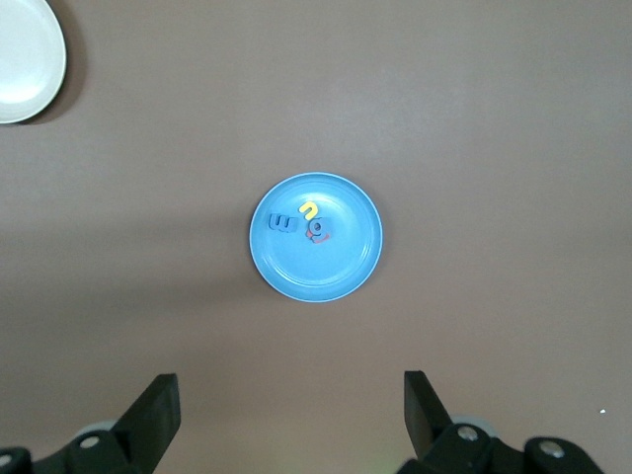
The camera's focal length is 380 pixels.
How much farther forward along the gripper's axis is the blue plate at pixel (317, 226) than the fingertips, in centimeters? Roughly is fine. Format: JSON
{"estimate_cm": 43}
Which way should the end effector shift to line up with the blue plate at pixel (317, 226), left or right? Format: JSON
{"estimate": "right"}
